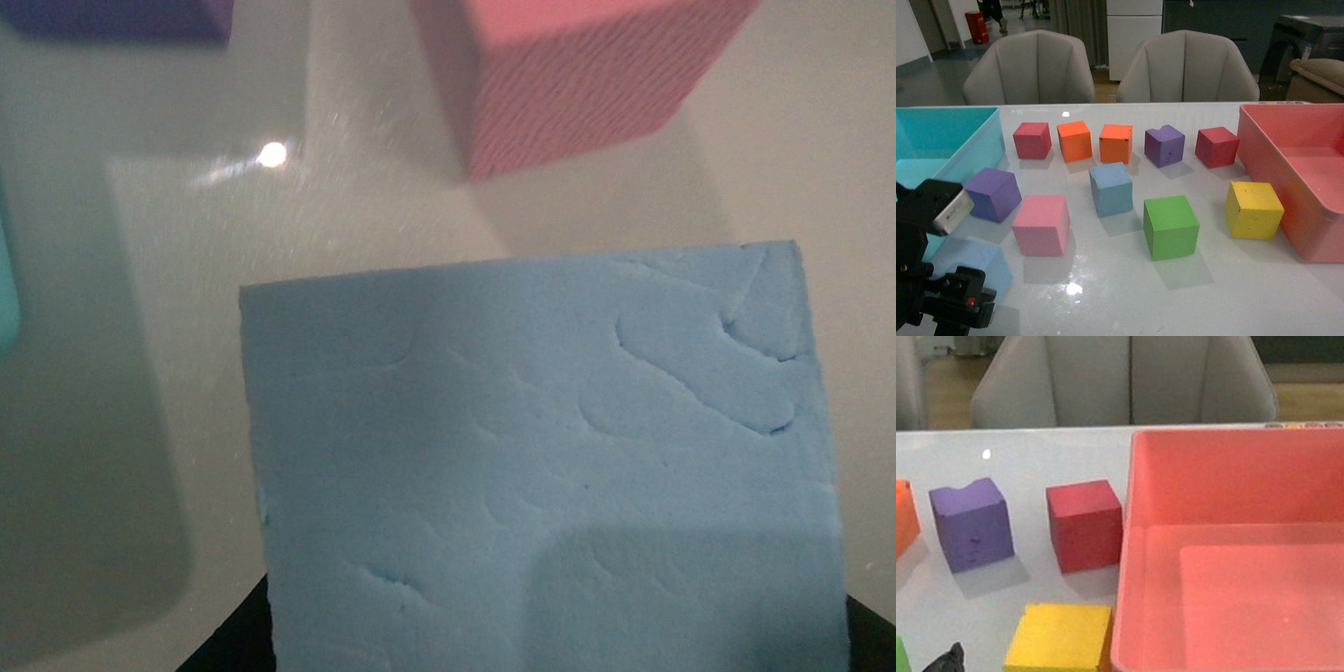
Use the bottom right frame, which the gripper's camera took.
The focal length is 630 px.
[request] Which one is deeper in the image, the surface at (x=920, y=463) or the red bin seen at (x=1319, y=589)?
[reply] The surface at (x=920, y=463).
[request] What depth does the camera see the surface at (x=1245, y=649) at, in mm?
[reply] 475 millimetres.
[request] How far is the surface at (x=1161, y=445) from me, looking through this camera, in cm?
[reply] 59.6 centimetres.
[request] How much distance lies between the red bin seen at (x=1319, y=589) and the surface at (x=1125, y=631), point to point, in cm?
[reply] 24.8 centimetres.
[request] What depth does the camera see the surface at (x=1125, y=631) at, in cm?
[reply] 35.4 centimetres.
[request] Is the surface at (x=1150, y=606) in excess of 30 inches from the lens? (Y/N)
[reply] N.
